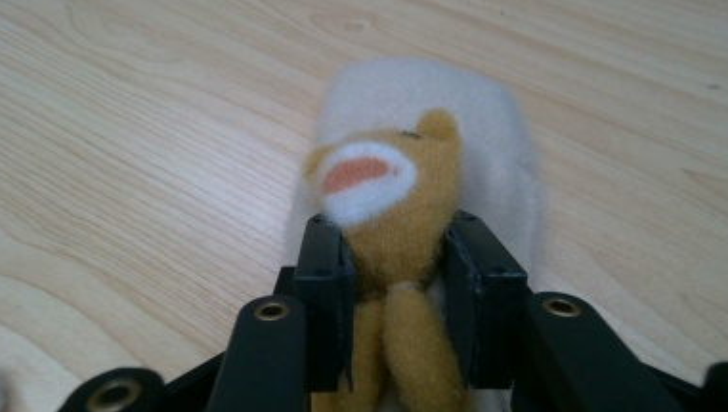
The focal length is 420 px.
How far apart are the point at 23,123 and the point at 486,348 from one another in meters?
0.199

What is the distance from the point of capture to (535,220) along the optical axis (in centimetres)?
14.8

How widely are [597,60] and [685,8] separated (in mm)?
73

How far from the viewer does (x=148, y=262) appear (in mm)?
140

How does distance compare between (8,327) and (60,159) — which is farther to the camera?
(60,159)

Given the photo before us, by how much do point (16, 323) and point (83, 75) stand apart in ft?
0.376

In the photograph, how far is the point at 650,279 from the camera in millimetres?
146

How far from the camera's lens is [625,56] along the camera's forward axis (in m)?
0.206

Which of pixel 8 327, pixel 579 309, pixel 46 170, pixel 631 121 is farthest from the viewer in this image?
pixel 631 121

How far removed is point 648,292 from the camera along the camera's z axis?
0.469 ft

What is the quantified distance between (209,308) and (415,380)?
0.079 m

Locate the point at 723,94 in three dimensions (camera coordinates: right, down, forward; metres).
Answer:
(0.166, -0.052, 0.195)

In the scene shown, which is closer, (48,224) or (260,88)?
(48,224)

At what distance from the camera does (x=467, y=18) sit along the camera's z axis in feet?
0.713

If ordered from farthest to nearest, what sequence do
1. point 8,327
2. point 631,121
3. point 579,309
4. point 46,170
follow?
point 631,121 → point 46,170 → point 8,327 → point 579,309

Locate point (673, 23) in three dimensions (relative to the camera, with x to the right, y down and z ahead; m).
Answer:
(0.161, -0.095, 0.220)

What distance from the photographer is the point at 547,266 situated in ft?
0.478

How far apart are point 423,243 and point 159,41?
7.06 inches

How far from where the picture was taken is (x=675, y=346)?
0.439 feet

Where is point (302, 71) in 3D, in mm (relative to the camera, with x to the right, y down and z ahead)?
(-28, -62, 192)

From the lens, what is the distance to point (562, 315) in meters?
0.067

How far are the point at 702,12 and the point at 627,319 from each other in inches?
7.49
